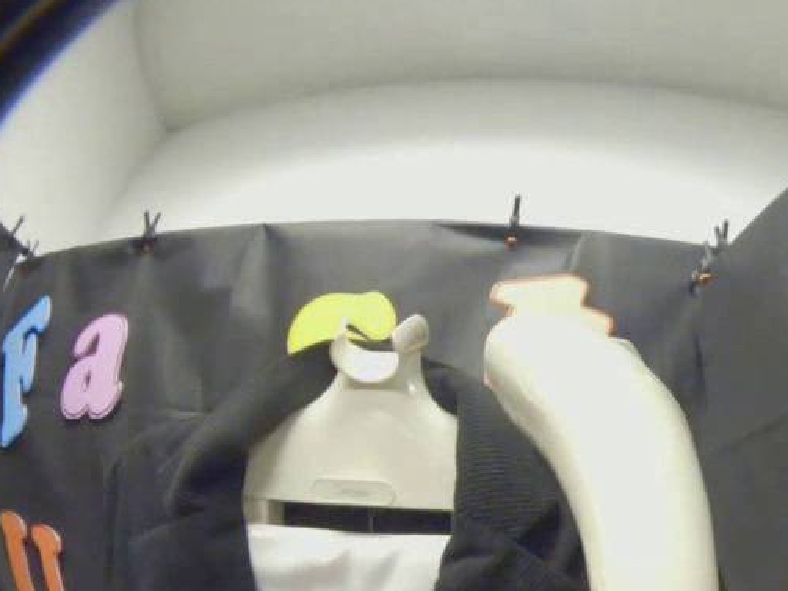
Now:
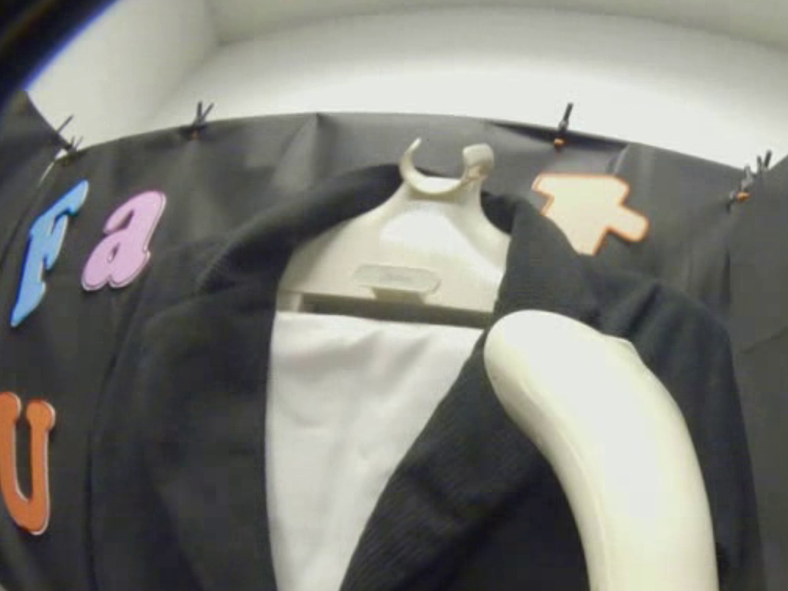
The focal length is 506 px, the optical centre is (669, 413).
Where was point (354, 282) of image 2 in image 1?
[314, 494]
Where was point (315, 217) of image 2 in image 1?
[261, 420]
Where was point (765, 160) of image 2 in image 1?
[723, 232]
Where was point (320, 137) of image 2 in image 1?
[271, 251]
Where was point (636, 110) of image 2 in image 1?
[587, 191]
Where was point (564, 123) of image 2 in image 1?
[515, 218]
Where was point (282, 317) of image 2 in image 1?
[255, 532]
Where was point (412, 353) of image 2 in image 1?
[385, 569]
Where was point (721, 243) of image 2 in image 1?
[689, 330]
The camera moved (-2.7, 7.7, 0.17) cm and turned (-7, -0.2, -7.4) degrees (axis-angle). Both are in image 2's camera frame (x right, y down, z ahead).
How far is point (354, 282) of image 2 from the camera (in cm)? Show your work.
Match in image 1: (314, 494)
Lens distortion: too large to triangulate
Depth by eye ≈ 23.1 cm
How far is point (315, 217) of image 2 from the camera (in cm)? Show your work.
Match in image 1: (261, 420)
Lens distortion: too large to triangulate
Depth by eye ≈ 21.7 cm
